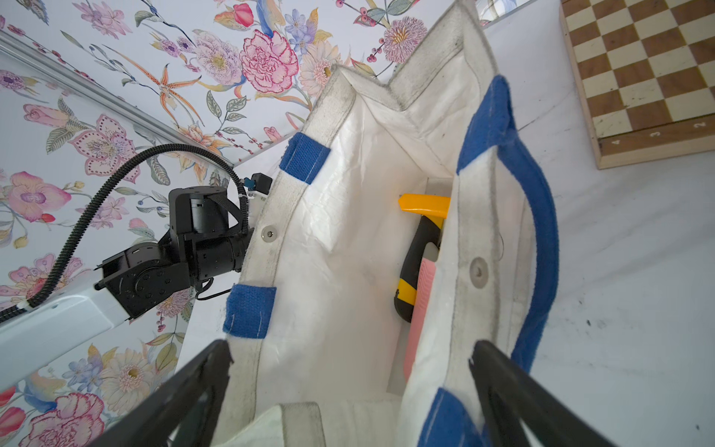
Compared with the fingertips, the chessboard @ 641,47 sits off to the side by 30.9 cm right.
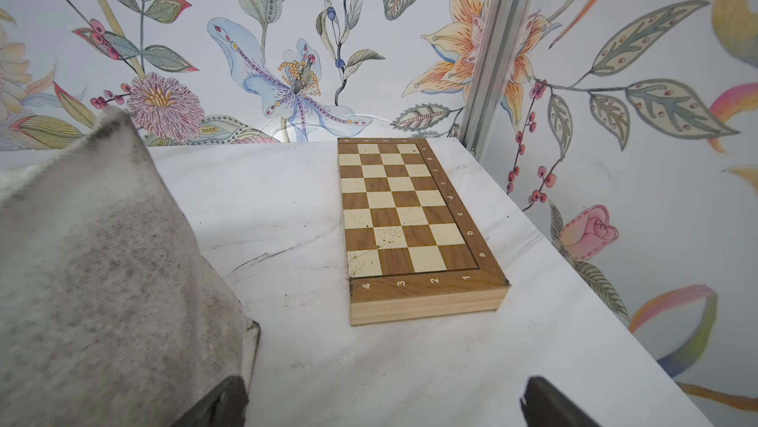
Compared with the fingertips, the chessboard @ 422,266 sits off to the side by 2.9 cm right.
